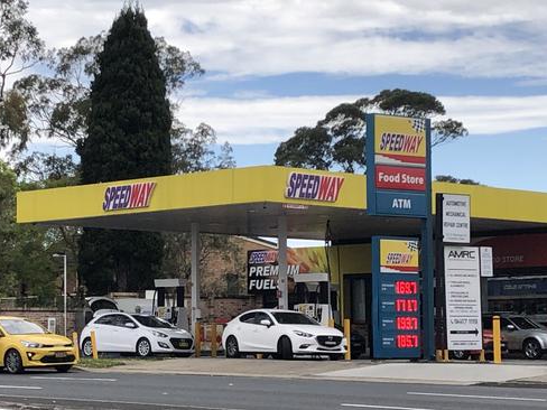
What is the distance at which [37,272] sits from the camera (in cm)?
6838

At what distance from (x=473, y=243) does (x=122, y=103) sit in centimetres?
1932

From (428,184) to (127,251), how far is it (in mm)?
25849

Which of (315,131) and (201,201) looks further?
(315,131)

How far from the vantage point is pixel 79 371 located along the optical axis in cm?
2797

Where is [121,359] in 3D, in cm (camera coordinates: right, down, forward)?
(-430, 437, 3242)

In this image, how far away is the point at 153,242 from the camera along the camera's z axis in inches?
2102

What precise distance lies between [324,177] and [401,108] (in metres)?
32.2

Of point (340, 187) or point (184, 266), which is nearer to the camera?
point (340, 187)

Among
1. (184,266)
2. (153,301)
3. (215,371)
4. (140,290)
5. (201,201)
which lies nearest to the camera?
(215,371)

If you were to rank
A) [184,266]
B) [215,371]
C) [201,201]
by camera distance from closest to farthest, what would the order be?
1. [215,371]
2. [201,201]
3. [184,266]

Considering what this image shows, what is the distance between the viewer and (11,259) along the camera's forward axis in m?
59.1

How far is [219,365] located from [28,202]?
12.0m

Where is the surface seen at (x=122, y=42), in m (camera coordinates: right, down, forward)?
(-7.33, -7.93, 55.66)

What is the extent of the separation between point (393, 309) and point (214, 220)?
1089 cm

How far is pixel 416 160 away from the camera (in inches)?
1151

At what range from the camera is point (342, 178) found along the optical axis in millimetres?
33196

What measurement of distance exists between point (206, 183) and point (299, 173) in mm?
2752

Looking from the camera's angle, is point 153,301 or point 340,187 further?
point 153,301

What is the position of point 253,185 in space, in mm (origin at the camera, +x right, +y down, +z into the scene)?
(-536, -536, 31248)

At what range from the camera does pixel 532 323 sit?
35.5m

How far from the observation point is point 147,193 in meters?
34.3

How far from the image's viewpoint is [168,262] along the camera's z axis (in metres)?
63.6
